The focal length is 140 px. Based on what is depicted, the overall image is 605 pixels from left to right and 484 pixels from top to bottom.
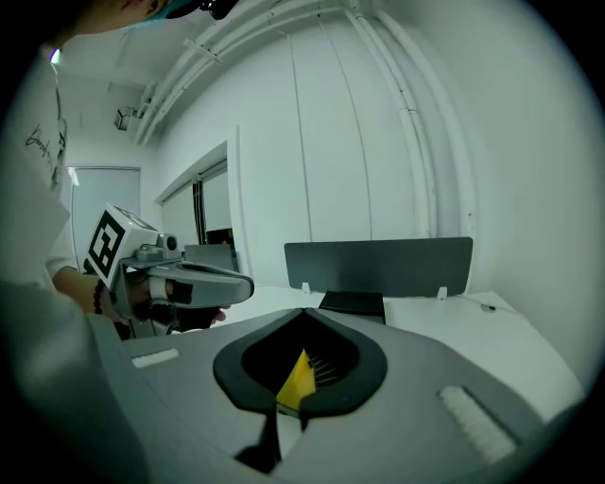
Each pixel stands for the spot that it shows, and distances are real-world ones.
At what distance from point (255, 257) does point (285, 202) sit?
0.42 meters

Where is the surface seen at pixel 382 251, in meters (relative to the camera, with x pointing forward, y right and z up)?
(0.504, 0.297, -0.049)

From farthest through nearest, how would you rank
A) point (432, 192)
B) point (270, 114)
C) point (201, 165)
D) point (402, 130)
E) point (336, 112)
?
1. point (201, 165)
2. point (270, 114)
3. point (336, 112)
4. point (402, 130)
5. point (432, 192)

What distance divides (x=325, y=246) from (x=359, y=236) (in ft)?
0.62

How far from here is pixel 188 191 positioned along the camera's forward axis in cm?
140.7

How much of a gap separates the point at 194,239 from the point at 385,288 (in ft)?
6.23

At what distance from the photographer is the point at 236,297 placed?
0.420 feet

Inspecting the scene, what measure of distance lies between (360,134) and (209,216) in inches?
59.61

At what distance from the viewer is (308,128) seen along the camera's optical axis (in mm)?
657

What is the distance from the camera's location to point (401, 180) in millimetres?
539

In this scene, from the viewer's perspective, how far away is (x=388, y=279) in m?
0.51

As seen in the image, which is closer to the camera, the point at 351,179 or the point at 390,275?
the point at 390,275

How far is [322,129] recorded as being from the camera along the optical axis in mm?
631

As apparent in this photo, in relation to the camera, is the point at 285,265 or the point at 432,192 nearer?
the point at 432,192

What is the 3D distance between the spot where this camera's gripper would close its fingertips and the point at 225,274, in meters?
0.10

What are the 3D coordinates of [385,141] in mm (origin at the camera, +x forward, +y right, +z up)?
(533, 374, 453)

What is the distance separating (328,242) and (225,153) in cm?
117.1

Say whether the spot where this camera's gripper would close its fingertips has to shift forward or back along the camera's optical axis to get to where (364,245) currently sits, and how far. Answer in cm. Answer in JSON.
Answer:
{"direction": "forward", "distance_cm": 42.0}

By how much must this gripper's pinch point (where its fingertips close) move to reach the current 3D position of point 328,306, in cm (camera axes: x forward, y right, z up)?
(32.3, 8.5, -16.4)

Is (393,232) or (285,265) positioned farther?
(285,265)

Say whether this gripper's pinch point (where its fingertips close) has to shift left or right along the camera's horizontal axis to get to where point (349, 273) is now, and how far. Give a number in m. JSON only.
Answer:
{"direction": "right", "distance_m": 0.196}

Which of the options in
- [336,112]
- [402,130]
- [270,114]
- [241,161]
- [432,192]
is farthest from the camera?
[241,161]

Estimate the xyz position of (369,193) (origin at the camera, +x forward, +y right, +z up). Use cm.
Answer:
(60.6, 29.8, 21.0)

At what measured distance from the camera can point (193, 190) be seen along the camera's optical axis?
1364mm

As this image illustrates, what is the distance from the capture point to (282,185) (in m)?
0.77

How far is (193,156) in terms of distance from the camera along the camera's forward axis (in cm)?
107.7

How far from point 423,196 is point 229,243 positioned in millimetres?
1434
